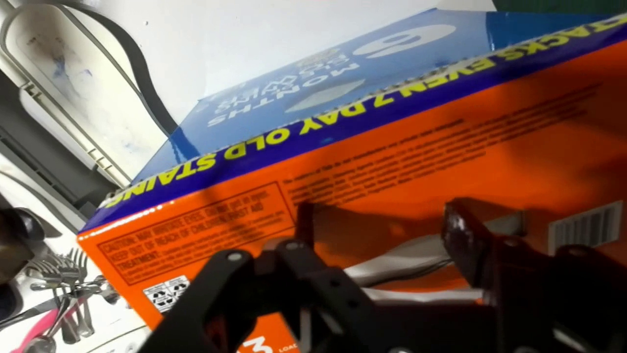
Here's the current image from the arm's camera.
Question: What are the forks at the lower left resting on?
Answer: The forks are resting on a white surface.

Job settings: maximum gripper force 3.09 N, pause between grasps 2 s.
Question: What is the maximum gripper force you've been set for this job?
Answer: 3.09 N

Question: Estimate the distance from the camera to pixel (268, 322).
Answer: 18.3 cm

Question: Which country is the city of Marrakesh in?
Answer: Marrakesh is in Morocco.

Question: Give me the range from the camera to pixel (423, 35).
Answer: 28.6 cm

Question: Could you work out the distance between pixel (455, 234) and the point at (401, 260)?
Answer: 3.0 cm

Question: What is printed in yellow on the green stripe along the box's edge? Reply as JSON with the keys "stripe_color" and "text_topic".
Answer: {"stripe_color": "dark blue or purple, not green", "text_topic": "7 day old staining"}

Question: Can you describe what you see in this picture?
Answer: A large orange and blue box with yellow lettering fills much of the view above black gripper fingers, with a pile of metal forks and other cutlery on a white surface at the lower left.

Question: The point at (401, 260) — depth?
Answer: 17.1 cm

